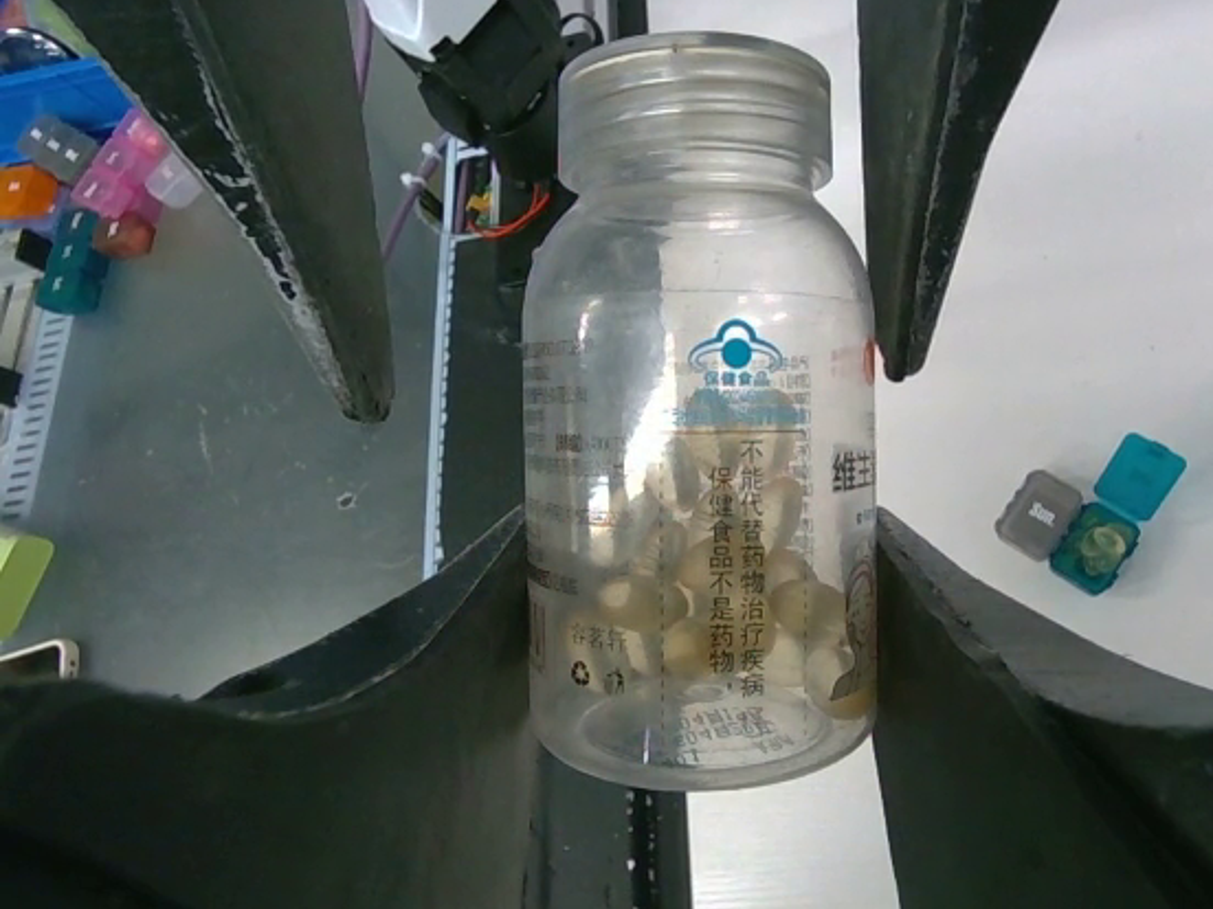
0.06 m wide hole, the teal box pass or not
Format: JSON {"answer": true}
